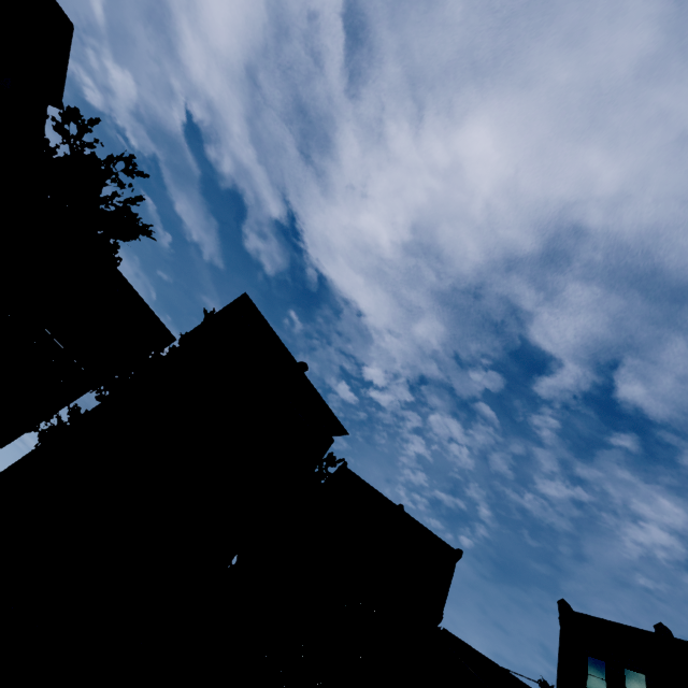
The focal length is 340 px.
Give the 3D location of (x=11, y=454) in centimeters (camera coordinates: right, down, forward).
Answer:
(-6190, 2050, 6400)

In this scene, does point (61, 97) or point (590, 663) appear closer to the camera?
point (61, 97)

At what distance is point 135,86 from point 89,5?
1417 centimetres

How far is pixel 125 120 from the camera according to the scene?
255 feet

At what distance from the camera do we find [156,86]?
7944cm

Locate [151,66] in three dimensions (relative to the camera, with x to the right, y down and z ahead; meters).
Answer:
(-43.89, -63.21, 78.25)

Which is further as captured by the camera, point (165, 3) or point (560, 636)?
point (165, 3)

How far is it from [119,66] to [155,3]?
15685 millimetres

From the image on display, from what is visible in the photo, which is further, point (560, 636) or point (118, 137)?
point (118, 137)

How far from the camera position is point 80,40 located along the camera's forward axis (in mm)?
71000

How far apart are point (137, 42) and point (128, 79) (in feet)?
25.9

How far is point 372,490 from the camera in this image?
2488cm

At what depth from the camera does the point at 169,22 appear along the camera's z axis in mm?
77500

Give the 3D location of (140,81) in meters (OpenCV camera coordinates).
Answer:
(-46.08, -59.45, 77.81)

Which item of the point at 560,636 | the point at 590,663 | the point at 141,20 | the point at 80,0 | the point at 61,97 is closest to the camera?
the point at 61,97

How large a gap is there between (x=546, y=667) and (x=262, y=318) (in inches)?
4218

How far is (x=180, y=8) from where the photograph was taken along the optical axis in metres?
77.6

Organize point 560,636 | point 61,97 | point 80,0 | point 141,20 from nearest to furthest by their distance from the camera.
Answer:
1. point 61,97
2. point 560,636
3. point 80,0
4. point 141,20

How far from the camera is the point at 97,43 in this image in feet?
238

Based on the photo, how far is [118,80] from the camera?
75.9m

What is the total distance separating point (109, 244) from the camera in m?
11.9

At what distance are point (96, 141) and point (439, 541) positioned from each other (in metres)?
28.3

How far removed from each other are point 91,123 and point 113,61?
310ft
